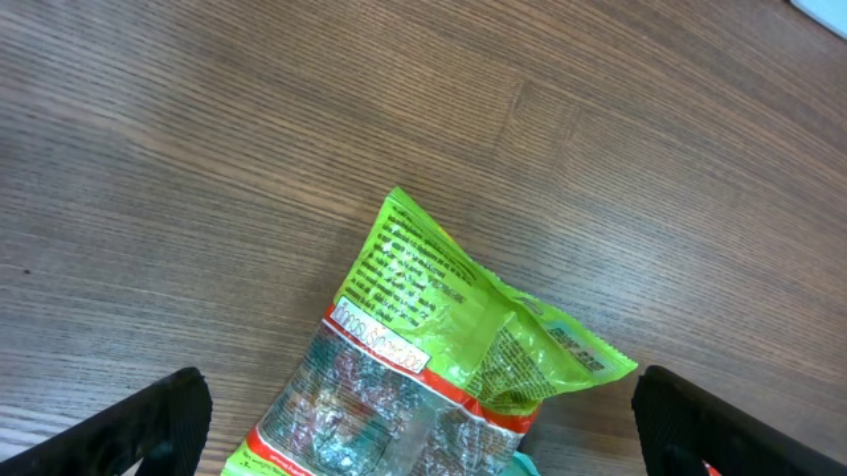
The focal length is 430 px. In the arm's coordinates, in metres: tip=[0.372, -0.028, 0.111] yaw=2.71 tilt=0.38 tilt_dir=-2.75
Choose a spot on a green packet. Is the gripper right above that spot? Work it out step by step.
Green packet: at (442, 352)
Where the gripper would land: (359, 271)
Error right in the picture ≈ 0.033 m
Error up in the picture ≈ -0.032 m
Picture right, in the arm's axes = (cos(yaw), sin(yaw)) = (cos(2.71), sin(2.71)) = (-0.908, 0.418)
Picture up, in the arm's axes = (-sin(yaw), cos(yaw)) = (-0.418, -0.908)
Move = error right × picture right + error up × picture up = 0.033 × (-0.908, 0.418) + (-0.032) × (-0.418, -0.908) = (-0.017, 0.043) m
Goal = tip + move = (0.372, -0.028) + (-0.017, 0.043) = (0.355, 0.015) m
Length of the move = √((-0.017)² + 0.043²) = 0.046 m
Lined up (within 0.02 m)? 0.046 ≥ 0.02, so no
